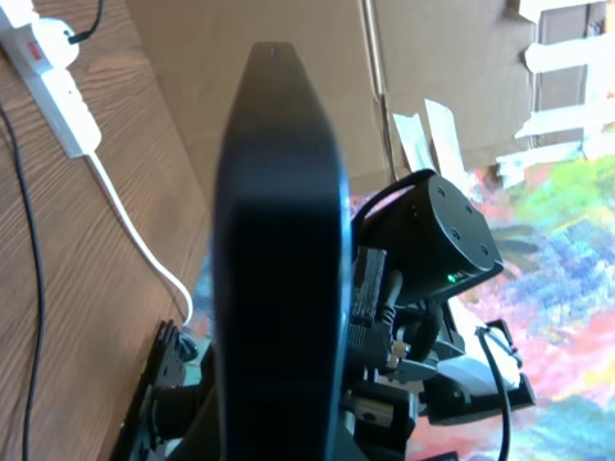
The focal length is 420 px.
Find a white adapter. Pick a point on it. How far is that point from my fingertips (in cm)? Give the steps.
Where the fingertips would meet: at (274, 379), depth ≈ 9.5 cm
White adapter: at (31, 36), depth ≈ 42.4 cm
Forward = object depth - fingertip depth = 42.4 - 9.5 = 32.9 cm
Right of the fingertips ≈ -25.4 cm
Down from the fingertips ≈ -23.5 cm
Total distance = √(forward² + right² + down²) = √(32.9² + (-25.4)² + (-23.5)²) = 47.7 cm
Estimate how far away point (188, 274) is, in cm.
79.4
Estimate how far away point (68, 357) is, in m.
0.441
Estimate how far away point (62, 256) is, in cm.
46.5
